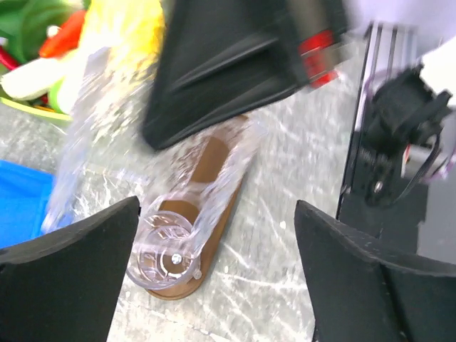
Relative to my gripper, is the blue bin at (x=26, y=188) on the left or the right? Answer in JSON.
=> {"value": "left"}
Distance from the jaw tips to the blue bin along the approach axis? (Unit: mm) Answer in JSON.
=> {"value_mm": 163}
